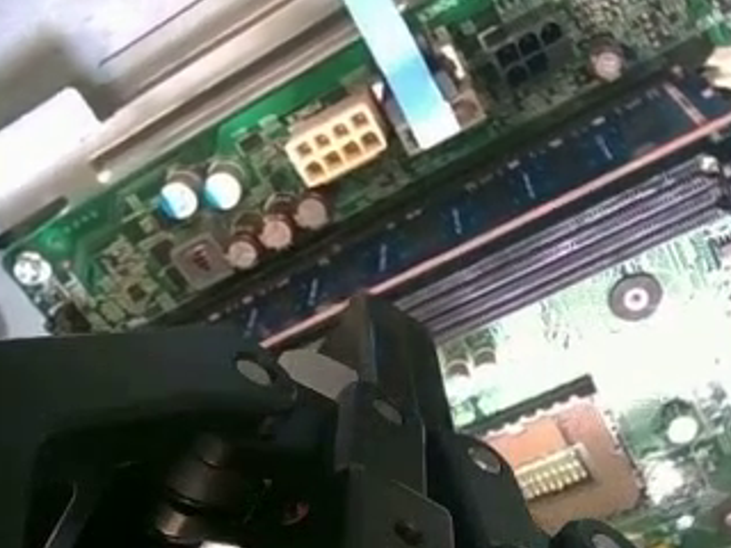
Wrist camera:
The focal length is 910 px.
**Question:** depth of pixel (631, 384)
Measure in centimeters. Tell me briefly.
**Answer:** The z-distance from the camera to pixel (631, 384) is 21.9 centimeters.

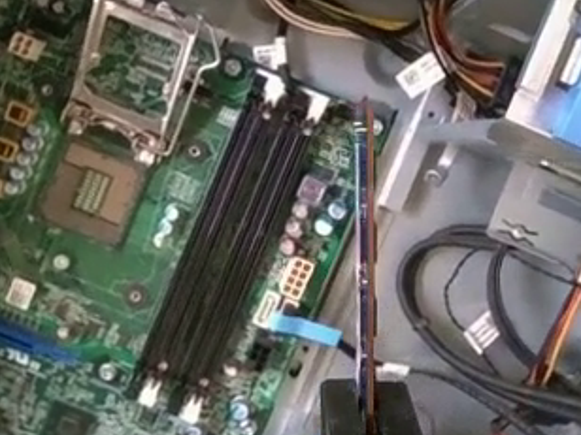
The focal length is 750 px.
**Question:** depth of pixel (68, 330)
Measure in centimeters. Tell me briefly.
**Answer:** The z-distance from the camera to pixel (68, 330) is 35.7 centimeters.

